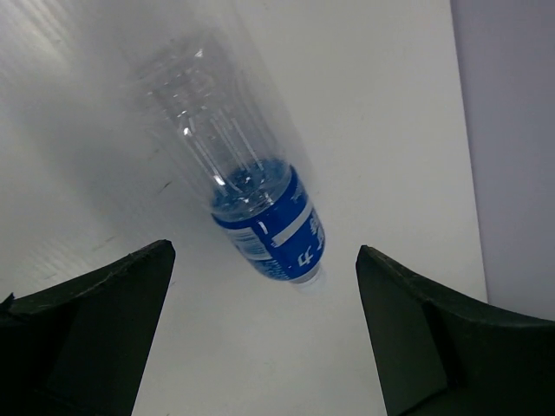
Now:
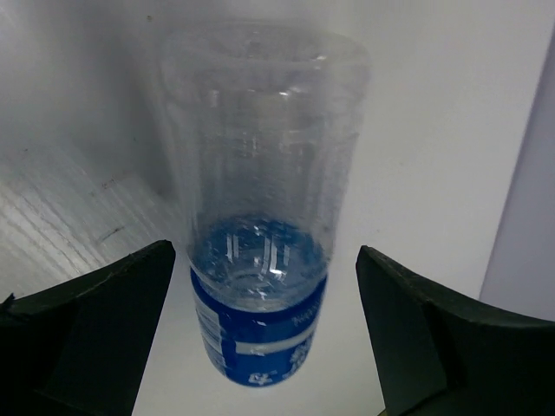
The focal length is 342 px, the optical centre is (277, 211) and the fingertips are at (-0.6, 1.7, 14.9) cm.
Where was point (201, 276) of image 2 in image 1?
[222, 213]
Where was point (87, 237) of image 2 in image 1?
[148, 192]
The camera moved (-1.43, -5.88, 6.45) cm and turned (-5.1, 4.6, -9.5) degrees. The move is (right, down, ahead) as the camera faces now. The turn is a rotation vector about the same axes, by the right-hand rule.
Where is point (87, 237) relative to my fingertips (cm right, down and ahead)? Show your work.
In image 1: (148, 192)
Lens distortion: small
Corrected for the turn = (148, 192) rotated by (5.1, -4.6, 9.5) degrees = (122, 136)
Shift in y = 136 − 237 = -101 px
Pixels from centre = 136 − 211 = -75 px
Depth = (focal length × move down − pixels from centre × move ahead) ÷ shift = (342 × (-5.88) − (-75) × 6.45) ÷ (-101) = (-2010.96 − (-483.75)) ÷ (-101) = -1527.21 ÷ (-101) = 15.1 cm
Right of the camera = (x − centre x) × depth ÷ focal length = (87 − 277) × 15.1 ÷ 342 = -8.4 cm
Down from the camera = (y − centre y) × depth ÷ focal length = (237 − 211) × 15.1 ÷ 342 = 1.1 cm
From the fingertips = (right, down, depth) − fingertips = (-8.4, 1.1, 15.1) − (-0.6, 1.7, 14.9) = (-7.8, -0.6, 0.2) cm
Would closing now pinch that exact spot? no
